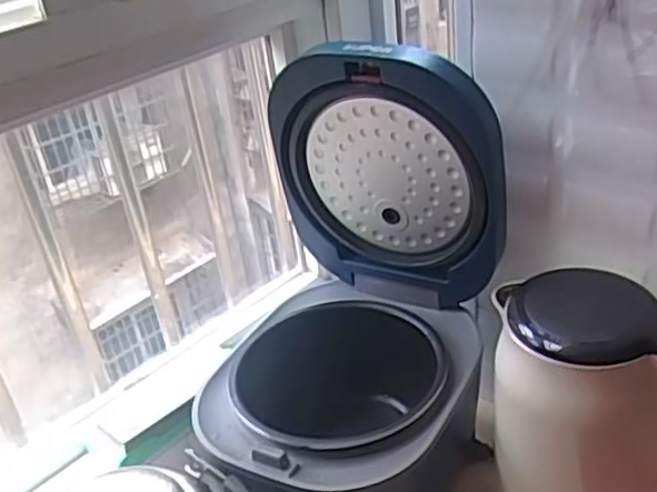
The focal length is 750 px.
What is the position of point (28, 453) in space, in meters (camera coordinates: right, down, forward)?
(-0.303, 0.211, 0.794)

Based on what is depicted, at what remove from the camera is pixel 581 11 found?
0.584 m

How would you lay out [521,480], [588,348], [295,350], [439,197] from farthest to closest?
[295,350], [439,197], [521,480], [588,348]

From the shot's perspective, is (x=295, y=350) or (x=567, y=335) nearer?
(x=567, y=335)

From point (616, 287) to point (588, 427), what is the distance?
0.409ft

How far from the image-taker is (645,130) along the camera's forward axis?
0.585 metres

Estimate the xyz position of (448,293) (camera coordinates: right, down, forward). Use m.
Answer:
(0.124, 0.049, 0.763)

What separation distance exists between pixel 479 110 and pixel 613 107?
0.115 m

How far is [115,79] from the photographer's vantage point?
2.104ft

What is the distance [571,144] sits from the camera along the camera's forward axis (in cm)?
63.5

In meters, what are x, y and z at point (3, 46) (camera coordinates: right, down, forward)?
(-0.233, -0.145, 0.564)

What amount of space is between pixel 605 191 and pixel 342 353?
1.109ft

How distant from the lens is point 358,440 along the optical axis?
632 mm

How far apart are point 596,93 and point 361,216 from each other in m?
0.275

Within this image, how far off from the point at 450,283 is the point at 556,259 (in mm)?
114

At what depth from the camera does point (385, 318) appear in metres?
0.809

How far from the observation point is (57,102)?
60.0cm

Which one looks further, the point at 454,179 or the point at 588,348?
the point at 454,179

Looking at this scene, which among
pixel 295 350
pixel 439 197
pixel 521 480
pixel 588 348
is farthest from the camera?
pixel 295 350

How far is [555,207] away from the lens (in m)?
0.671

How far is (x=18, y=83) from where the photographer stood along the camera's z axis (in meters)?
0.578

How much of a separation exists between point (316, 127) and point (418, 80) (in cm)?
13.9

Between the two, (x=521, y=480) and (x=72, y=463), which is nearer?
(x=521, y=480)
